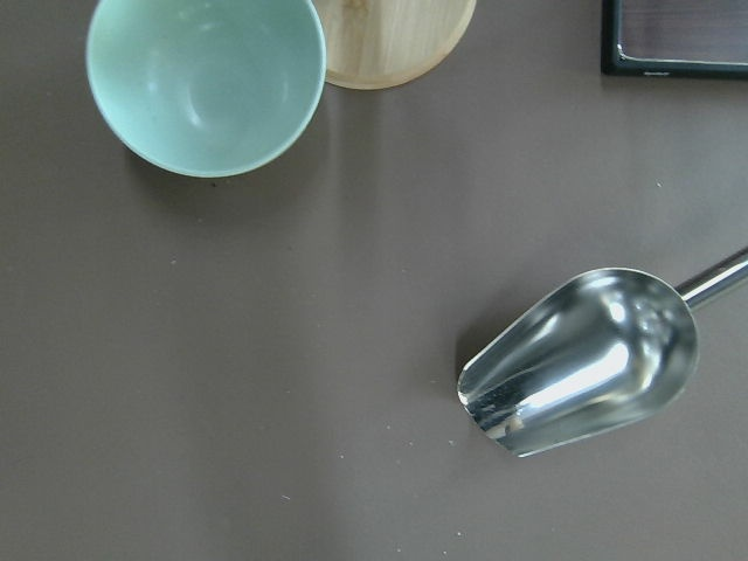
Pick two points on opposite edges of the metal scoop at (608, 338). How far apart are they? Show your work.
Actual size ≈ 10.1 cm
Edges: (586, 272), (637, 420)
Size in pixels = sqrt((637 - 586)^2 + (420 - 272)^2) = 157 px
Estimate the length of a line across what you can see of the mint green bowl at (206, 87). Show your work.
Actual size ≈ 12.9 cm
Edges: (91, 88), (321, 88)
Size in pixels = 321 - 91 = 230 px
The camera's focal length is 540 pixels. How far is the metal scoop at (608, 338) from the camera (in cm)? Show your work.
Distance from the camera = focal length * actual size / size in pixels = 540 * 10.1 / 157 = 34.7 cm
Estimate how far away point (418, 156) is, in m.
0.361
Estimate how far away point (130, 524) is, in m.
0.365
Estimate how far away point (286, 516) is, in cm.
36.6
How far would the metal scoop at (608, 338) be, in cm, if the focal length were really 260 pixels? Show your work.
Distance from the camera = focal length * actual size / size in pixels = 260 * 10.1 / 157 = 16.7 cm
